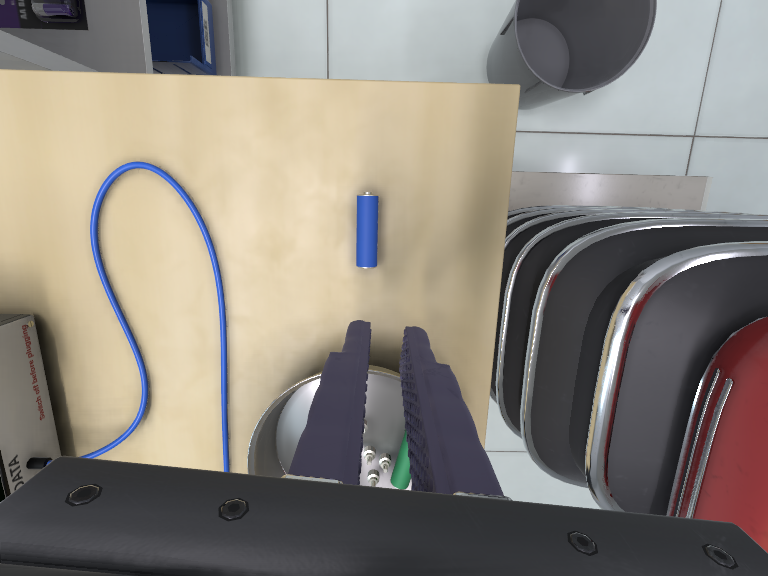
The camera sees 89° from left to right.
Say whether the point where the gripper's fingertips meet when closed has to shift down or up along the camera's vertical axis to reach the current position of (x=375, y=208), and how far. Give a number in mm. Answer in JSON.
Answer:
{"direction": "up", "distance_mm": 82}

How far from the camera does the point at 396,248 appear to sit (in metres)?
0.28

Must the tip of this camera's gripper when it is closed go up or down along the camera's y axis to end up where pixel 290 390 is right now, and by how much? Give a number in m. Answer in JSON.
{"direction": "down", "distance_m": 0.037}

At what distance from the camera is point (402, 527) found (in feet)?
0.21

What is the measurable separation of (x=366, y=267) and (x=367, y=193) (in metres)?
0.05

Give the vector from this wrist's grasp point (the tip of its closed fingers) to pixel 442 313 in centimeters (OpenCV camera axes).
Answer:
(4.2, -1.1, 8.0)

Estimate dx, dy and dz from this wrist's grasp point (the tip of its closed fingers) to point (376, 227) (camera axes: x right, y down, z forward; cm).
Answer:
(-0.6, -7.0, 5.5)

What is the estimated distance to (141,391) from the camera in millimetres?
300

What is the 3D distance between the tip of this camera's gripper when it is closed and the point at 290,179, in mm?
134

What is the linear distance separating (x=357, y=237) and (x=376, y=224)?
0.01 metres

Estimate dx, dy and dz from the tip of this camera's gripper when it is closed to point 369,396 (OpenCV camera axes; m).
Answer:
(-0.011, 0.050, 0.083)

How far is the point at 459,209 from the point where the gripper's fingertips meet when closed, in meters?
0.12

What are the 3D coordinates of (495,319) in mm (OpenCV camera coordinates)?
(82, 23, 288)

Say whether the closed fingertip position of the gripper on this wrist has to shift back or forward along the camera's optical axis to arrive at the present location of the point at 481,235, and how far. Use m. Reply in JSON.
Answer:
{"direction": "forward", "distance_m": 0.067}

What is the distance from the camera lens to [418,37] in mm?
912

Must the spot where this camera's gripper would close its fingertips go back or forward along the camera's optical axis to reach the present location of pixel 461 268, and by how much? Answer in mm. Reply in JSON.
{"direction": "forward", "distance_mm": 72}

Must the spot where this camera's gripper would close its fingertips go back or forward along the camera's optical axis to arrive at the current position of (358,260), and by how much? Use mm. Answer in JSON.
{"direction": "forward", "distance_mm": 59}

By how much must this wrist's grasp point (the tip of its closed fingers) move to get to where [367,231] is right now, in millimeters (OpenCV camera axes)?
(-12, -67, 52)

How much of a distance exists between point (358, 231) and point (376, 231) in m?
0.01

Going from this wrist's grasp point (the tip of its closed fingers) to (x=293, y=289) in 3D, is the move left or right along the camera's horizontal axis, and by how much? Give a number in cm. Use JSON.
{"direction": "left", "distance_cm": 6.6}
